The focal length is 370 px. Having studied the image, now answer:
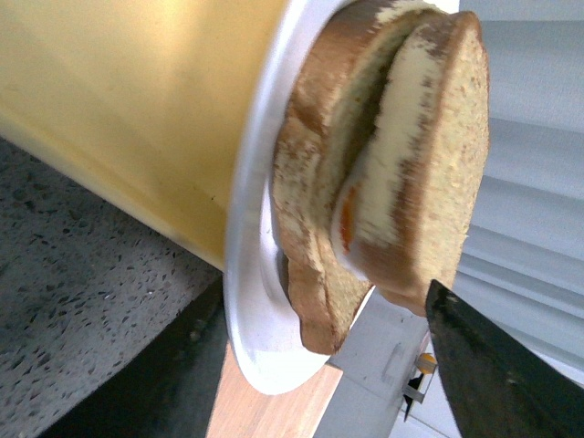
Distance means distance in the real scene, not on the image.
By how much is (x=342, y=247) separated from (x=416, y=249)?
0.026 m

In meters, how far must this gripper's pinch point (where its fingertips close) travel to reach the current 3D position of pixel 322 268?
0.021

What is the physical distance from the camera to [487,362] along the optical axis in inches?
2.90

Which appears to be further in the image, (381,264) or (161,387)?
(381,264)

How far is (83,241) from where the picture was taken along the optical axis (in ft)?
0.306

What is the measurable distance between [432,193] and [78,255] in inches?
3.68

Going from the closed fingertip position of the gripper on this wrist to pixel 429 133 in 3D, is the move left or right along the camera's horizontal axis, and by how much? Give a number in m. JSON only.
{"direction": "right", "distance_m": 0.024}

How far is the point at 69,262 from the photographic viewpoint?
9.2 cm

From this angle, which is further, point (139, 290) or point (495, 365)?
point (139, 290)

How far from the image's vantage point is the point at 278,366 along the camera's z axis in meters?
0.141

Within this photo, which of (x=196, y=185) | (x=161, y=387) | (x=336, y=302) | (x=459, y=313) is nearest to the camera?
(x=161, y=387)

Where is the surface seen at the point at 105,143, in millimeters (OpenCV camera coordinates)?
(-41, -18, 81)

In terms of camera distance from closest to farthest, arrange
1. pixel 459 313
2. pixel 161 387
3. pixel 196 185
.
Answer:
pixel 161 387, pixel 459 313, pixel 196 185

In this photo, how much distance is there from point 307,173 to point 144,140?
43 millimetres

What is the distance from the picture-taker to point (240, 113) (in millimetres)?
118

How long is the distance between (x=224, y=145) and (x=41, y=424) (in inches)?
3.77

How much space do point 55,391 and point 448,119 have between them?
13.1cm

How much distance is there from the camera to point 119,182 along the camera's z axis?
83 millimetres

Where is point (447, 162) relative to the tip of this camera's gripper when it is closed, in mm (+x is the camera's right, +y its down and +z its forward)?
(34, -36, 1)

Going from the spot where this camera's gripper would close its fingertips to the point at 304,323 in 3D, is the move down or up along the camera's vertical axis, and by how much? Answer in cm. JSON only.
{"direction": "down", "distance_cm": 2.1}

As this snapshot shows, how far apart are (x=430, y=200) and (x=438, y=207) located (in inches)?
0.46

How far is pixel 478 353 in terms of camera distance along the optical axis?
3.01 inches

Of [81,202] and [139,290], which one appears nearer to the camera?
[81,202]

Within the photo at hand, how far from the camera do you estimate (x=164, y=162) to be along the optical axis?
0.098 metres

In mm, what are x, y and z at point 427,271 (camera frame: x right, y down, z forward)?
(39, 13, 103)

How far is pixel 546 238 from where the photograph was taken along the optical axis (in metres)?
0.506

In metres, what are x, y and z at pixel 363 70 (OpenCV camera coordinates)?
(0.019, -0.041, 0.096)
